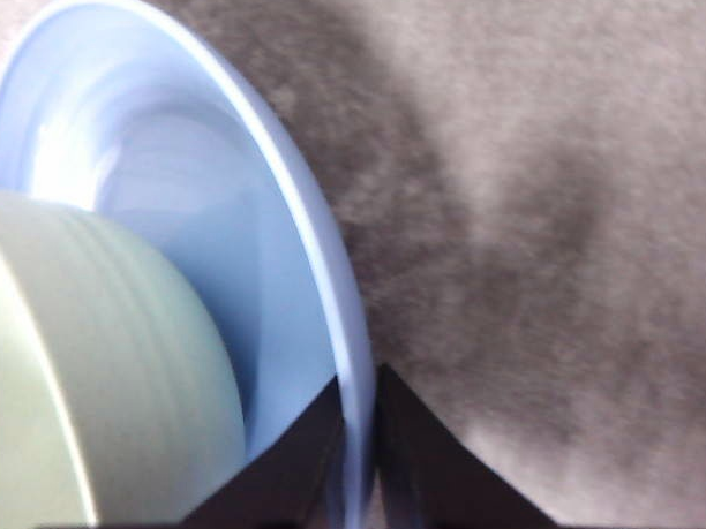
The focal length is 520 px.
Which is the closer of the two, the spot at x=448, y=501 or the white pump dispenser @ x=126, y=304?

No white pump dispenser in this image.

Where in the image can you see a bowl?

x=89, y=376

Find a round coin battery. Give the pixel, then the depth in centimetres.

Round coin battery not visible.

